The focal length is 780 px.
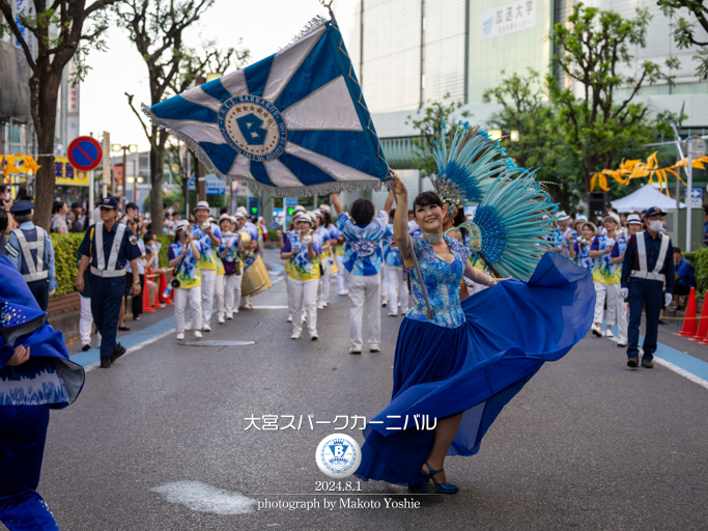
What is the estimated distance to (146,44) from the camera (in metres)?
23.4

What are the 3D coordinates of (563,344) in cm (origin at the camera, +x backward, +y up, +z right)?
(-457, -46, 122)

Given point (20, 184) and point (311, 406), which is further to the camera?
point (20, 184)

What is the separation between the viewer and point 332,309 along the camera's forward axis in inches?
653

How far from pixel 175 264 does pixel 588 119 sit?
22.2m

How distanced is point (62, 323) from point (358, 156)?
8.28 meters

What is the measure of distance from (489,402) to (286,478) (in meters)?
1.38

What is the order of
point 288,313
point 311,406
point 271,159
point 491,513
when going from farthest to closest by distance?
point 288,313, point 311,406, point 271,159, point 491,513

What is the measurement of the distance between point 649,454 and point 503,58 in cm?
6452

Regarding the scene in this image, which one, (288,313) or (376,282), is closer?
(376,282)

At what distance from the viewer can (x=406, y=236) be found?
4.70m

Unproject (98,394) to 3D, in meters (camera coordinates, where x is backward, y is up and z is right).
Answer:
(-7.44, -1.24, -2.46)

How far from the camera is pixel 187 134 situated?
5411mm

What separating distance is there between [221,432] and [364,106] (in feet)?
9.13

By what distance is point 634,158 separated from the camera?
139 feet

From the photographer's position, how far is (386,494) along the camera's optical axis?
4657mm

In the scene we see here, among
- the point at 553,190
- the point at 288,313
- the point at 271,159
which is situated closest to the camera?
the point at 271,159

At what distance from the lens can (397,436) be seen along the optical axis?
4.47 meters

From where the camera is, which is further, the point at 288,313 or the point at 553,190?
the point at 553,190

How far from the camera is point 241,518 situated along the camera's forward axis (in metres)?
4.27

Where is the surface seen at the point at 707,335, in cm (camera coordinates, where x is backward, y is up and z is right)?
(-1197, -107, 539)

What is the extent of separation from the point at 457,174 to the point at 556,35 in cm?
2509

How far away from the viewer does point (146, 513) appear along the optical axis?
4.30 metres
